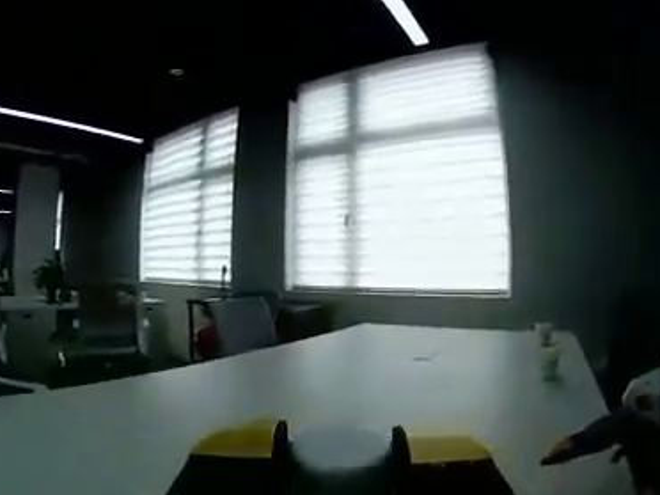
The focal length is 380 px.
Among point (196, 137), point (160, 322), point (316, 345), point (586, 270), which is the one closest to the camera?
point (316, 345)

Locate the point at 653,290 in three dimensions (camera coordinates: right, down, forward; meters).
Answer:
(1.874, 0.246, 1.568)

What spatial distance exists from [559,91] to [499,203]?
877mm

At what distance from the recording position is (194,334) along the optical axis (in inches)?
124.58

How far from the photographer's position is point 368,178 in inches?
109.52

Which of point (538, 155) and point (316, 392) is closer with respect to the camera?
point (316, 392)

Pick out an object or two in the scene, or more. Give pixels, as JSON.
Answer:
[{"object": "white worktop", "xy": [57, 463]}]

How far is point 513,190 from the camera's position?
2.137m

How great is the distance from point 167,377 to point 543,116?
2432 millimetres

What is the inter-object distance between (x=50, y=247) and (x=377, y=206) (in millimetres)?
4915

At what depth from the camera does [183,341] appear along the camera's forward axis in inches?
145.31

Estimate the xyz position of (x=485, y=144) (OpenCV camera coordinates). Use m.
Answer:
(1.037, -0.696, 2.307)

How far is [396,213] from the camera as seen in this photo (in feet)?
8.668

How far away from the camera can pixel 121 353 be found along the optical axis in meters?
2.123

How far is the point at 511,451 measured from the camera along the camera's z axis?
0.513 metres

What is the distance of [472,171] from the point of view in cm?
235.4

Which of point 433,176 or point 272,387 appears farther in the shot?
point 433,176

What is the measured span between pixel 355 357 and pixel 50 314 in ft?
7.452
